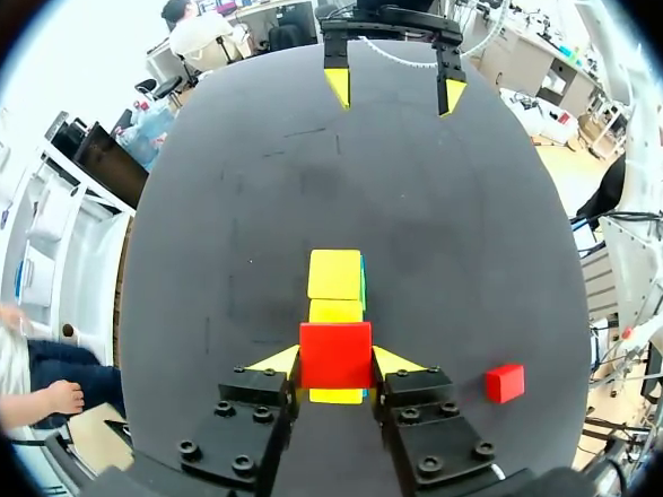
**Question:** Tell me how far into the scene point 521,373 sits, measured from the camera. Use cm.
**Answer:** Its depth is about 14.9 centimetres.

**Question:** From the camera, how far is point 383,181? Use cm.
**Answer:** It's roughly 26.6 centimetres from the lens.

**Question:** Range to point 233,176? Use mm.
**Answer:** About 294 millimetres.

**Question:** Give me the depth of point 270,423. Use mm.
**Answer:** Looks like 57 millimetres.

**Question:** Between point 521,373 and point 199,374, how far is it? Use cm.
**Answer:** 33.7 centimetres or so.

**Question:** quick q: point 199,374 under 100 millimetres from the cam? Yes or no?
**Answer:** no

